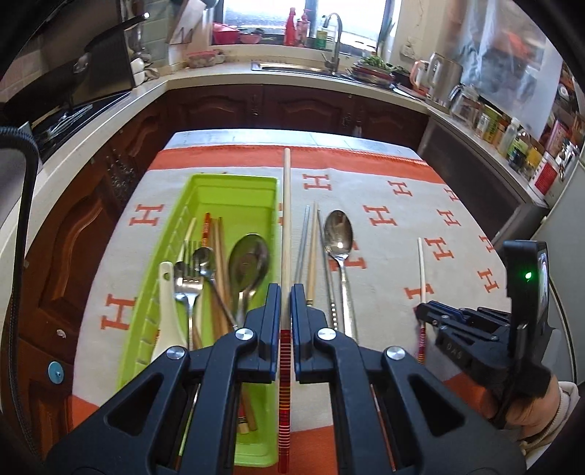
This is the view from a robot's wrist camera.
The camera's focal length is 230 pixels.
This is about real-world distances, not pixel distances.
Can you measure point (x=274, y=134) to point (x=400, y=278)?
0.412 m
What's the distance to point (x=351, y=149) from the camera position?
0.489 m
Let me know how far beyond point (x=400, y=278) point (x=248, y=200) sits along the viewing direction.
0.047 m
